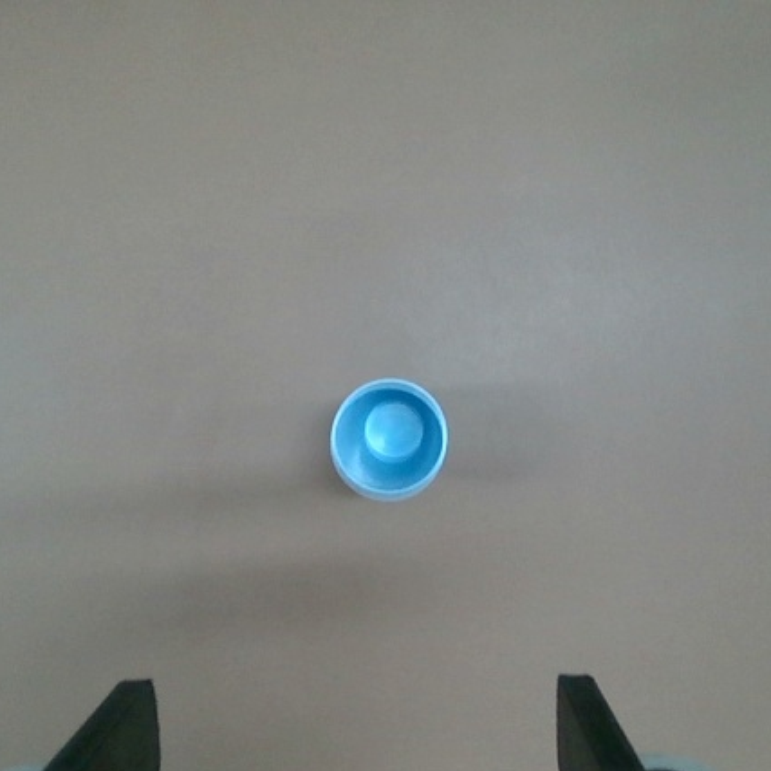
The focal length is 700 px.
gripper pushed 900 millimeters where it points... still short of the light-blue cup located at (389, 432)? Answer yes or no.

No.

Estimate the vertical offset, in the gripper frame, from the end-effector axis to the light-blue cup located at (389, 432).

Should be 16 millimeters up.

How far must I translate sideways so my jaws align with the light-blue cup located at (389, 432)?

Around 3 millimeters right.

